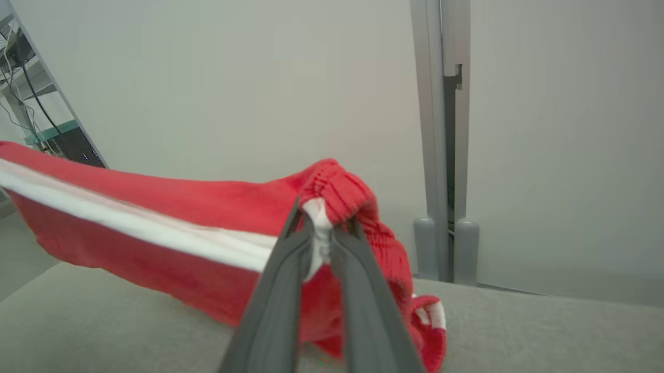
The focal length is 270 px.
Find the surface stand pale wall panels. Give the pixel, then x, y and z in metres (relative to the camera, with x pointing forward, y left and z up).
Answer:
(250, 72), at (0.480, 0.149, 0.209)

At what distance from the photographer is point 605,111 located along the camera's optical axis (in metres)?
0.328

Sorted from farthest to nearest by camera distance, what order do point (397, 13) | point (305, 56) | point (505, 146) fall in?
point (305, 56) > point (505, 146) > point (397, 13)

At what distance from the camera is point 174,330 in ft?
0.836

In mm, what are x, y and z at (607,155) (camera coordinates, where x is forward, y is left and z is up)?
(351, -367, 41)

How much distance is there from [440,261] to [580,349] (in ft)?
1.227

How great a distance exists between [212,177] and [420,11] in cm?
57.6

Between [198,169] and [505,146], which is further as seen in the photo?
[198,169]

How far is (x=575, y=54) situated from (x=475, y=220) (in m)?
0.275

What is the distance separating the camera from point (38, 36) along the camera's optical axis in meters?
0.647

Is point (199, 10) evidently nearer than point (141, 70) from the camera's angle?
Yes

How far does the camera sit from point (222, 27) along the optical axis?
1.486 feet

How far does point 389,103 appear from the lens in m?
0.421

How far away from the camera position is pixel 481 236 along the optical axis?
492 millimetres

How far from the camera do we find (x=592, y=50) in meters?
0.301

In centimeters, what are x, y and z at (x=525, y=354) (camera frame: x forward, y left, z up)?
(18.2, -13.2, -11.5)

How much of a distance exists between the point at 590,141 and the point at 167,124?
0.804 m

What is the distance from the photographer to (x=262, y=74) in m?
0.474
